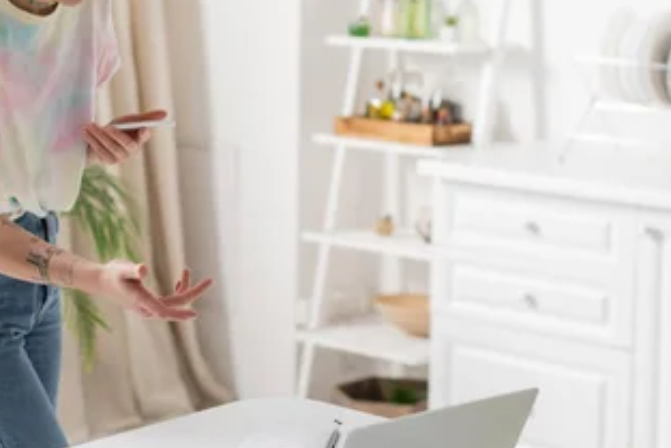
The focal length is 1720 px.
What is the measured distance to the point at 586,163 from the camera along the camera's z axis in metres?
3.99

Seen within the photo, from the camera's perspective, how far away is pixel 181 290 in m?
2.15

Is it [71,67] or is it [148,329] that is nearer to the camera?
[71,67]

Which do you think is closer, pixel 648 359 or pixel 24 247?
pixel 24 247

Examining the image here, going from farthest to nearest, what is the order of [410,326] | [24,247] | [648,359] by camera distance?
[410,326] > [648,359] > [24,247]

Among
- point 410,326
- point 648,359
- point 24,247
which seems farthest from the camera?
point 410,326

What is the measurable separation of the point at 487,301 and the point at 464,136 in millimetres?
596

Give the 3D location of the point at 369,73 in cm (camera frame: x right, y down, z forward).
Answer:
(9, -41, 471)

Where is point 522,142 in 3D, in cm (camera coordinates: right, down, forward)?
(48, -21, 445)

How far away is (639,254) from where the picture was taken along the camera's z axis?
3651mm

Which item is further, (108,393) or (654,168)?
(108,393)

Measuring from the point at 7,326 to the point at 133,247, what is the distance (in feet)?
6.98

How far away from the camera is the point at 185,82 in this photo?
4796 millimetres

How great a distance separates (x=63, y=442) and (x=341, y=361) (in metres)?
2.37

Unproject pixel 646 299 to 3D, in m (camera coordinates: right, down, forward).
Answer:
(0.66, 0.16, 3.65)

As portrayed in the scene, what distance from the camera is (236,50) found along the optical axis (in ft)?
15.3

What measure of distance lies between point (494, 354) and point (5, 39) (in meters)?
1.83

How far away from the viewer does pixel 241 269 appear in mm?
4729

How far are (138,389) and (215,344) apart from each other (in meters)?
0.25

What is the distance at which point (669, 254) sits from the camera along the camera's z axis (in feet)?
11.8

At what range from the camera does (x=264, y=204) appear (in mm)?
4652

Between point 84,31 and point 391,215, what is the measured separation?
89.6 inches

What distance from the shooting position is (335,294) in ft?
15.4
